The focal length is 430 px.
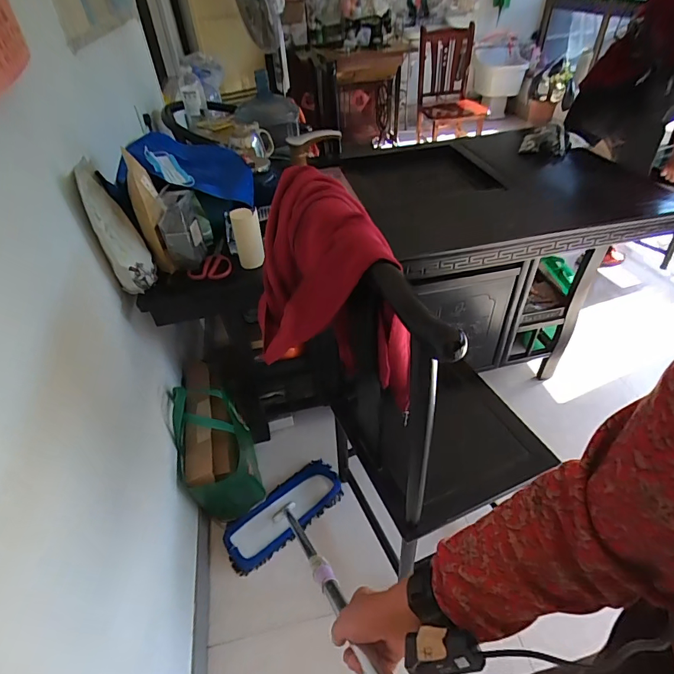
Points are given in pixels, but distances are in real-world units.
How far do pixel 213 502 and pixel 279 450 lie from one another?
0.31 metres

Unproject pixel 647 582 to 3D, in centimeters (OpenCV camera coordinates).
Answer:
(20.6, 16.3, 28.4)

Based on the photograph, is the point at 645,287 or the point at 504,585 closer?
the point at 504,585

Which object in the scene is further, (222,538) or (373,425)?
(222,538)

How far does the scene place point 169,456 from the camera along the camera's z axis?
113.6cm

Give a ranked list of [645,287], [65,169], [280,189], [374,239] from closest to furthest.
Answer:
1. [374,239]
2. [280,189]
3. [65,169]
4. [645,287]

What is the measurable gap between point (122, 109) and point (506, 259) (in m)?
1.28

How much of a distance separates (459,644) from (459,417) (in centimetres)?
63.2

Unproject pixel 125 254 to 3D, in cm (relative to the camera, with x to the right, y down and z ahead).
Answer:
(-46.7, -18.2, 94.7)

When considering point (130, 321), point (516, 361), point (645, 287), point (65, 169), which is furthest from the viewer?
point (645, 287)

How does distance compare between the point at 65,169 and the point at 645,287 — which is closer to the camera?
the point at 65,169

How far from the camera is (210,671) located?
3.502 feet

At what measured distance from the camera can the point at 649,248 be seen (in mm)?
2073

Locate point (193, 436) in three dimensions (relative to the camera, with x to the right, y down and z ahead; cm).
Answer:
(-40.0, 27.8, 119.6)

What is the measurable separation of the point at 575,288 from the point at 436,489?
0.92m

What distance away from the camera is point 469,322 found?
1398 mm

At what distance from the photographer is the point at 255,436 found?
1527 mm

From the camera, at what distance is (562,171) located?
1500 mm

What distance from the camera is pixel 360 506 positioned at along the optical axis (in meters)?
1.30

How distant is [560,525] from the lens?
1.091 feet

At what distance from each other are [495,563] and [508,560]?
0.48 inches

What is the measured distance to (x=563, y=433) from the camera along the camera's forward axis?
1594mm

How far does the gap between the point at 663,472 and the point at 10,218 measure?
932 mm
